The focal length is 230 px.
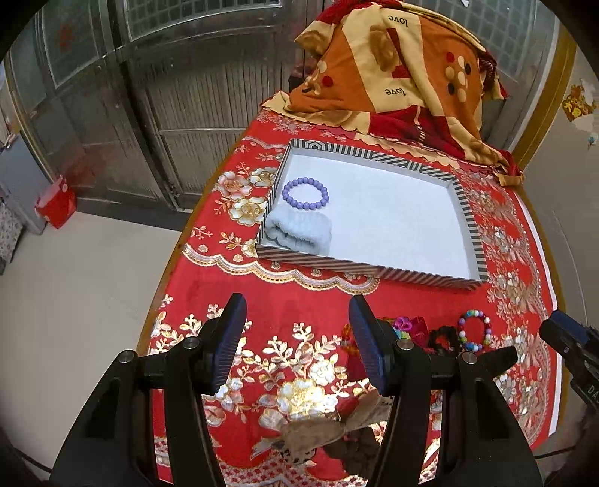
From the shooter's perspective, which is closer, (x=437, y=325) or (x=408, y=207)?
(x=437, y=325)

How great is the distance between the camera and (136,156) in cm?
93.7

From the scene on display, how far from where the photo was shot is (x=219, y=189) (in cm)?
33.9

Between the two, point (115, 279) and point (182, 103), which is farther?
point (115, 279)

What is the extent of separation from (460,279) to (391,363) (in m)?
0.254

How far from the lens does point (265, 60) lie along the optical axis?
0.589m

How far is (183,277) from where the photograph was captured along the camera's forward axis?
0.265 meters

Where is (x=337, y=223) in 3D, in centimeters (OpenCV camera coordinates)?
(5.9, -3.0, 32.5)

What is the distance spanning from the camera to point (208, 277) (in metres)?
0.274

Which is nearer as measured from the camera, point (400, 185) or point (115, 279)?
point (400, 185)

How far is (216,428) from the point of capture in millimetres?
181

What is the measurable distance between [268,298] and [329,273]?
81mm

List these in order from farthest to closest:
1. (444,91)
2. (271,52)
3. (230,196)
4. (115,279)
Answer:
(115,279) → (271,52) → (444,91) → (230,196)

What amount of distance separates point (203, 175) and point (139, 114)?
0.500m

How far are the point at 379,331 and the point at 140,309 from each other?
135.1 centimetres

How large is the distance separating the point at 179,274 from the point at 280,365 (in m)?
0.165

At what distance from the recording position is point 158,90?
688 millimetres

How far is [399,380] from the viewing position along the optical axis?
62mm

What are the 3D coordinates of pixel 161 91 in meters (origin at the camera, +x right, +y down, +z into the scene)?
(-0.575, -0.652, 0.696)

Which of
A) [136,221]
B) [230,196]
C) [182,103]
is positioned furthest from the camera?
[136,221]

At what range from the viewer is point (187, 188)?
1.230m

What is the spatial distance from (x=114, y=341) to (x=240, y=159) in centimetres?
127.5

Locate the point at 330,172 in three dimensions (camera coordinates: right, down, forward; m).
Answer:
(0.059, -0.126, 0.384)
